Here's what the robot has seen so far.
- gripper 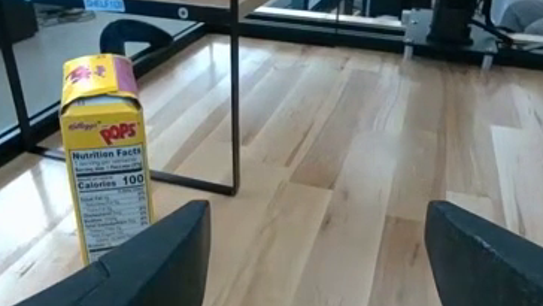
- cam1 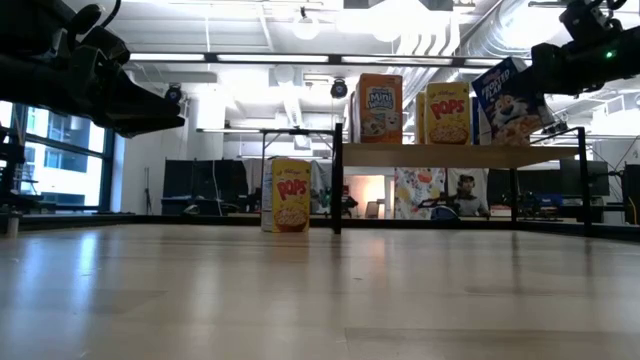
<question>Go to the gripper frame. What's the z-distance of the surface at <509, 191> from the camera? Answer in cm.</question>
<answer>40</answer>
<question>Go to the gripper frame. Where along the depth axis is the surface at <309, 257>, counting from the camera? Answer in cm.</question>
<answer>33</answer>
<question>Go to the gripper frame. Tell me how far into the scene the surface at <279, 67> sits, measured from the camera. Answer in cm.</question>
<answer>64</answer>
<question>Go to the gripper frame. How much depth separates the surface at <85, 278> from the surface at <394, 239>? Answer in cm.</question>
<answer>27</answer>
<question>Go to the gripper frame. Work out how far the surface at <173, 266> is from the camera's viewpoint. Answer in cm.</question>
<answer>8</answer>
